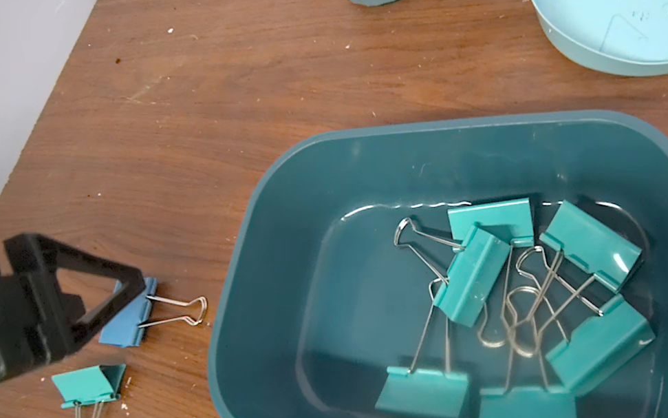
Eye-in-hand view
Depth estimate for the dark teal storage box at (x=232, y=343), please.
Around 280 mm.

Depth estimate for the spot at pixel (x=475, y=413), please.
Around 236 mm.

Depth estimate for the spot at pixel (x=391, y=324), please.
Around 293 mm.

